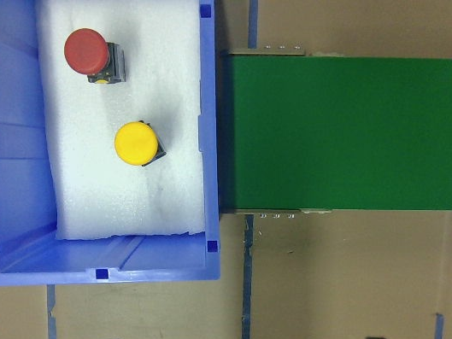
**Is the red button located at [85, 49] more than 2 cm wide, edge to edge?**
yes

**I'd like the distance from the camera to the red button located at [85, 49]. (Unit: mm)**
about 342 mm

